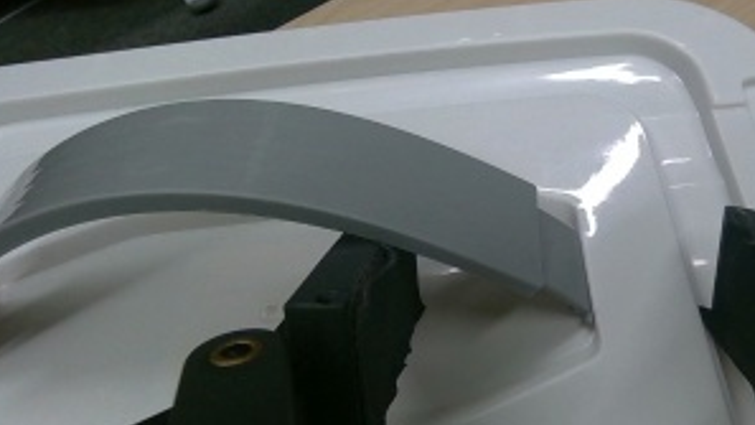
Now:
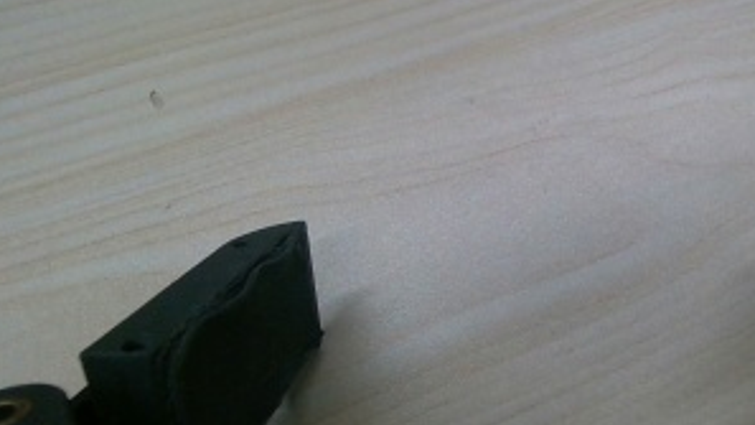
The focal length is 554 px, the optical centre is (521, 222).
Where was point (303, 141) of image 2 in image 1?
out of view
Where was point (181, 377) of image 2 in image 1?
on the gripper
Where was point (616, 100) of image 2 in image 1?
out of view
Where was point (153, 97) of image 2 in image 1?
out of view
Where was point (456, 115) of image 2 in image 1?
out of view
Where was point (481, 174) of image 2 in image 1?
out of view
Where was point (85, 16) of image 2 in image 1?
out of view
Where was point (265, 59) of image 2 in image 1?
out of view
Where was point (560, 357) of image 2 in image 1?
out of view
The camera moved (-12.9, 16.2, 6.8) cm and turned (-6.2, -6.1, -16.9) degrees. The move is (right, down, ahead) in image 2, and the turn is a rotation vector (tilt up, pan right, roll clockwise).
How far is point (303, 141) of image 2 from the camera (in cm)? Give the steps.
Same point in image 1: out of view, so can't triangulate
Depth ≈ 11.7 cm
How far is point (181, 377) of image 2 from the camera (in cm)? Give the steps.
Same point in image 1: it moves with the camera, so can't triangulate
Depth ≈ 5.7 cm
